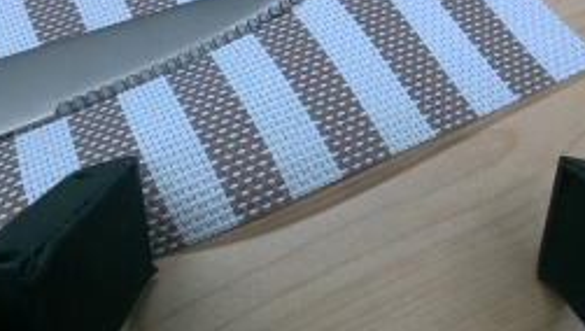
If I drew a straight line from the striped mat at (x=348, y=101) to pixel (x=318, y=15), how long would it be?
Around 26 mm, point to point.
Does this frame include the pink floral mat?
no
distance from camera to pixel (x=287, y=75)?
Roughly 120 mm from the viewpoint.
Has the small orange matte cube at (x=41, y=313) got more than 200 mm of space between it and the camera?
I can't find the small orange matte cube in this picture.
